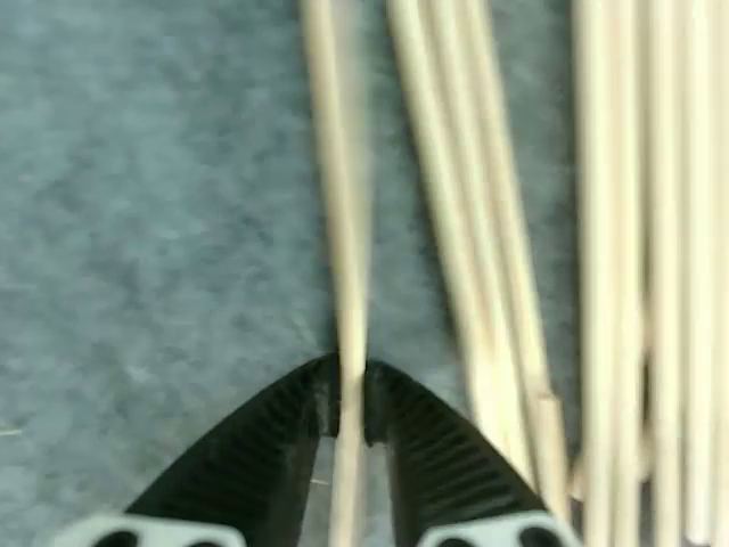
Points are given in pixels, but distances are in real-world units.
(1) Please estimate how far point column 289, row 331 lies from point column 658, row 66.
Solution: I'd say 90 mm.
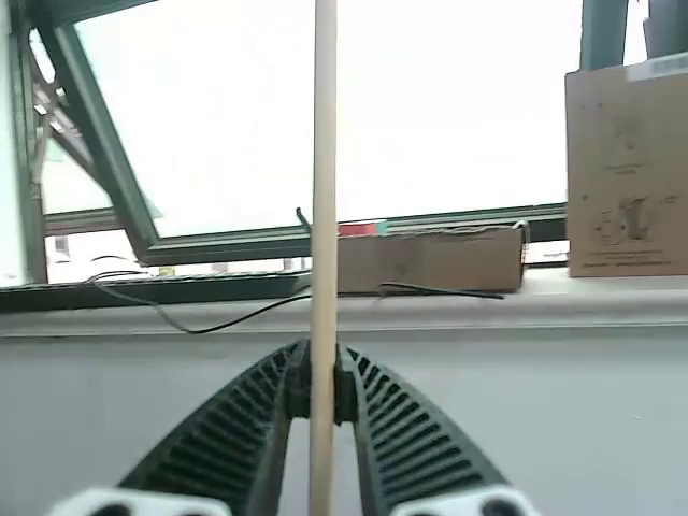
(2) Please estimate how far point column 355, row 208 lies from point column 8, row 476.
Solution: I'd say 611 mm.
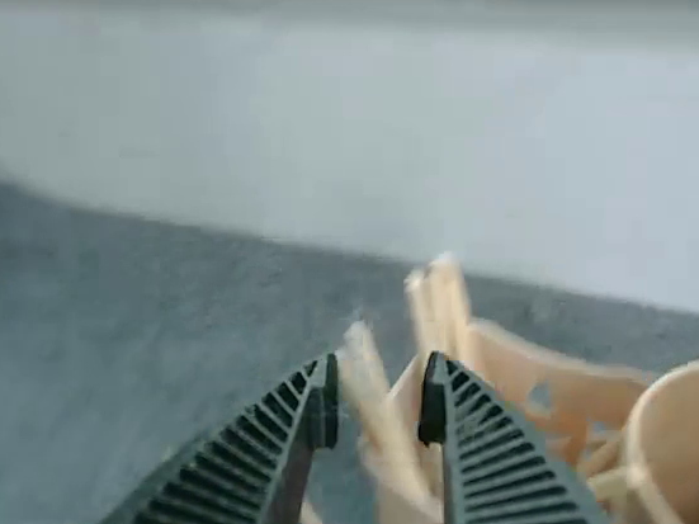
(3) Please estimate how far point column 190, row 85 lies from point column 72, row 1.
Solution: I'd say 117 mm.
